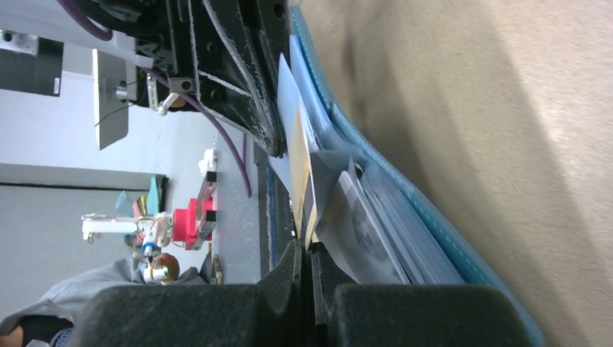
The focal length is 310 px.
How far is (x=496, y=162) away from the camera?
0.129m

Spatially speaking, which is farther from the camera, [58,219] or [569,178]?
[58,219]

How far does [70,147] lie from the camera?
2.527 m

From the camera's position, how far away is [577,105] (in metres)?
0.104

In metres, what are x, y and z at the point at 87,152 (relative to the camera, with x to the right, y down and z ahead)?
(-1.855, -0.201, 2.569)

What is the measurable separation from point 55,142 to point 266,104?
3107 millimetres

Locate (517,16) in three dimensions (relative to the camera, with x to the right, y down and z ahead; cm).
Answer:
(8.3, -6.4, 12.4)

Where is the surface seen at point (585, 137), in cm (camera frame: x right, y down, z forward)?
(8.9, -1.3, 10.1)

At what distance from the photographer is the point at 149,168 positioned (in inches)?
107.33

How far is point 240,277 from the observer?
512mm

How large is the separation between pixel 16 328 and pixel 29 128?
2205 millimetres

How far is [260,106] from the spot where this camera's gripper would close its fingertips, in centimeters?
7.9

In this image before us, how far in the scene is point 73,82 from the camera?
101.59 inches

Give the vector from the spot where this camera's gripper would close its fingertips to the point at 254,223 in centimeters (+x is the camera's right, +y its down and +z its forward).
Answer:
(-8.2, 3.1, 31.1)

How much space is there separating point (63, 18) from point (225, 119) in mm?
200

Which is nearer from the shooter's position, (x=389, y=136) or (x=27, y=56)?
(x=389, y=136)

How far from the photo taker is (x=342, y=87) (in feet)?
0.845

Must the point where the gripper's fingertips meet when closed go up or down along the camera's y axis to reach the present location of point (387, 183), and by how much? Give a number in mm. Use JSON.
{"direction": "up", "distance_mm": 34}

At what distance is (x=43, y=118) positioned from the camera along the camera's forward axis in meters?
2.478

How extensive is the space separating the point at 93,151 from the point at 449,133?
121.56 inches

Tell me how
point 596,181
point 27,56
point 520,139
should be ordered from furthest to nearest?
1. point 27,56
2. point 520,139
3. point 596,181

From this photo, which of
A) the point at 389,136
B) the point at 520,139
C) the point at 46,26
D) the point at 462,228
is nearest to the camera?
the point at 520,139

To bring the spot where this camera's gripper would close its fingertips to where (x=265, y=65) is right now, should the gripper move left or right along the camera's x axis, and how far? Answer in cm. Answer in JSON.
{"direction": "left", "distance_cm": 2.3}

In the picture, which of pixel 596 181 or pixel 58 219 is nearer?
pixel 596 181

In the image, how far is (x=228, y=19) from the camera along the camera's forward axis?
0.541 feet

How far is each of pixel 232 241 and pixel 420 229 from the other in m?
0.530

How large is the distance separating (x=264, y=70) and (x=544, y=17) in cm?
12.5
